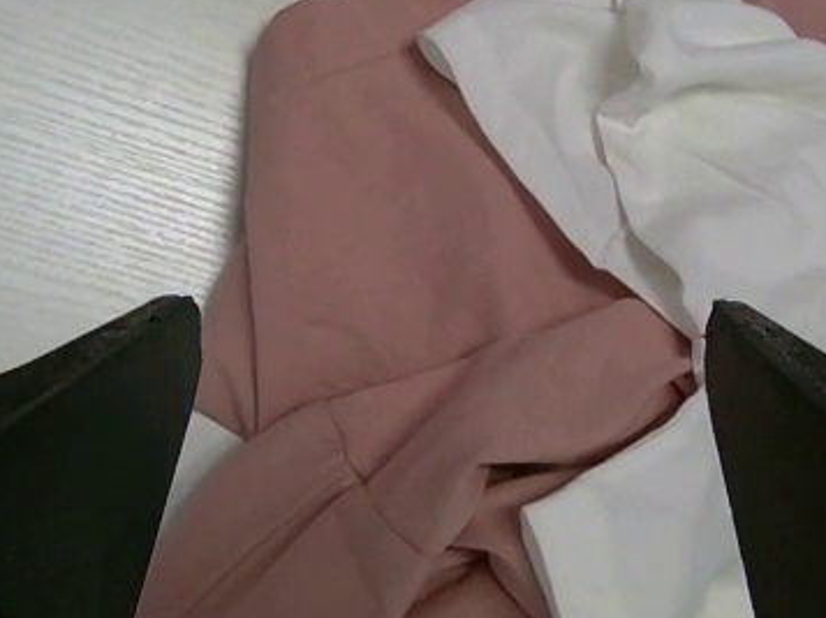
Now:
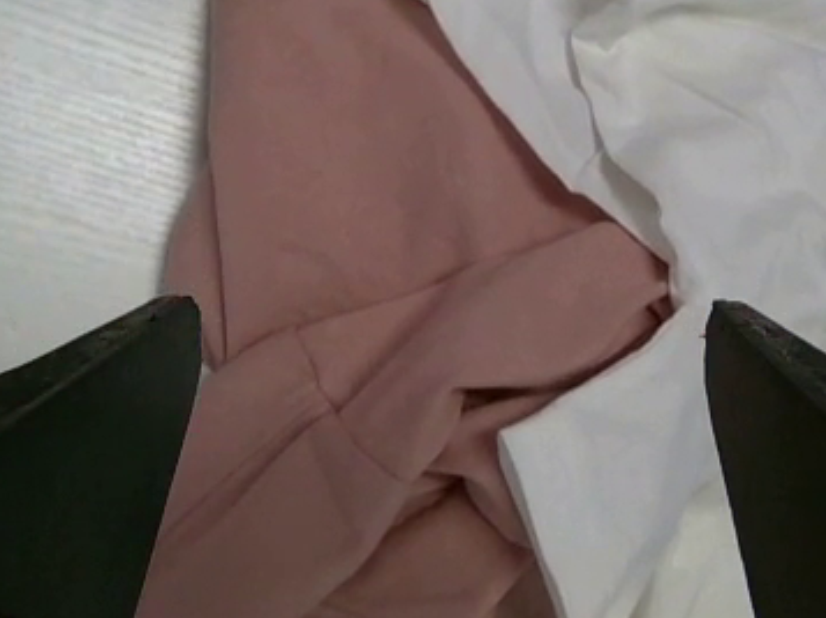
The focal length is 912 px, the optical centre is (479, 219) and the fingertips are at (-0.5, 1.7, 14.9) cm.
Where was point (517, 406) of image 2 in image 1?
[541, 482]
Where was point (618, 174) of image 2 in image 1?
[642, 250]
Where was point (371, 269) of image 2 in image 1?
[399, 343]
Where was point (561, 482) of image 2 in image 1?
[584, 558]
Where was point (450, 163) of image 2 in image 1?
[477, 239]
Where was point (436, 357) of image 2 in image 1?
[461, 431]
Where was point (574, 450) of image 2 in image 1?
[598, 526]
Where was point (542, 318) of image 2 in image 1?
[567, 393]
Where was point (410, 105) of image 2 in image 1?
[439, 183]
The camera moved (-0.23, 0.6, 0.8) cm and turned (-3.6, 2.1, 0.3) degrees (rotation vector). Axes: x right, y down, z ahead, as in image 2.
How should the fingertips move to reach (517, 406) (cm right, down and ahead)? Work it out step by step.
Same point in image 1: (541, 482)
Lens distortion: small, but the parallax is too slight for a reliable depth
Depth ≈ 26.0 cm
Right of the camera = (x - centre x) · depth / focal length = (517 - 479) · 26.0 / 912 = 1.1 cm
Down from the camera = (y - centre y) · depth / focal length = (406 - 219) · 26.0 / 912 = 5.3 cm
From the fingertips = (right, down, depth) - fingertips = (1.1, 5.3, 26.0) - (-0.5, 1.7, 14.9) = (1.6, 3.6, 11.1) cm
Between the fingers? no
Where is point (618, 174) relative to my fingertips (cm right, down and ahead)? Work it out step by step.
Same point in image 1: (642, 250)
Lens distortion: small
Corrected for the turn = (642, 250) rotated by (3.6, -2.1, -0.3) degrees = (608, 192)
Shift in y = 192 - 174 = 18 px
Pixels from centre = 192 - 219 = -27 px
Depth = (focal length · move down - pixels from centre · move ahead) / shift = (912 · 0.6 - (-27) · 0.8) / 18 = (547.2 - (-21.6)) / 18 = 568.8 / 18 = 31.6 cm
Right of the camera = (x - centre x) · depth / focal length = (618 - 479) · 31.6 / 912 = 4.8 cm
Down from the camera = (y - centre y) · depth / focal length = (174 - 219) · 31.6 / 912 = -1.6 cm
From the fingertips = (right, down, depth) - fingertips = (4.8, -1.6, 31.6) - (-0.5, 1.7, 14.9) = (5.3, -3.3, 16.7) cm
Between the fingers? no
